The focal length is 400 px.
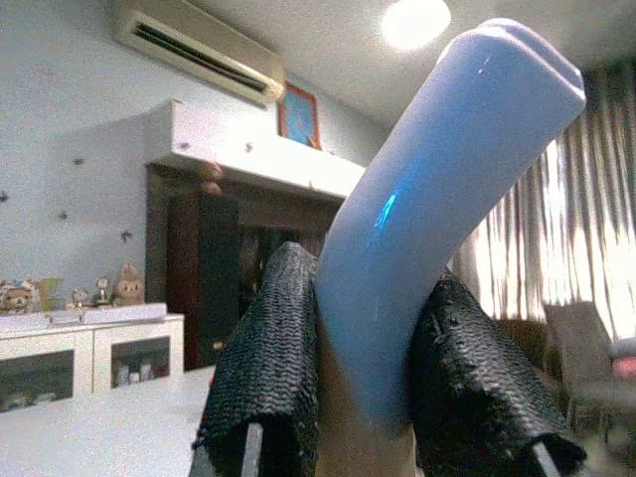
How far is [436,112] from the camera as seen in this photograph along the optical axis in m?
0.071

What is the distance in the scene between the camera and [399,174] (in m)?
0.071

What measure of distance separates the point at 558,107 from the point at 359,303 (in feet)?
0.162

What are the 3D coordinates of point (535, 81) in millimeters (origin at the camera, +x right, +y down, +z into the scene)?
(36, -26, 68)

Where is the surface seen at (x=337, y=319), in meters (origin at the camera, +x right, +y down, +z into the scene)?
(0.003, 0.015, 0.072)

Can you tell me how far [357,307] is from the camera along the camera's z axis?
71 millimetres

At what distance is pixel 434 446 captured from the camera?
6.1 centimetres

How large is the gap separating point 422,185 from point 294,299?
30 mm

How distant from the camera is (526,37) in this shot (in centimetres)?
7.2

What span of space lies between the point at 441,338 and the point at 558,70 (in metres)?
0.054

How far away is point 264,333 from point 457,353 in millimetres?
29

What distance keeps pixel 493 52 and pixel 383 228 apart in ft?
0.114

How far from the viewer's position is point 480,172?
70mm

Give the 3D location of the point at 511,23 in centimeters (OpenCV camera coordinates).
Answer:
(3.6, -3.9, 7.4)

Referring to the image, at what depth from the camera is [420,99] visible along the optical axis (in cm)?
7.6

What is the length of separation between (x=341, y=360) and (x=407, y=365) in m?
0.012

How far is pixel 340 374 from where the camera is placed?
73mm

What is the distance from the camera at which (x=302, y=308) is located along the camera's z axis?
0.226 ft
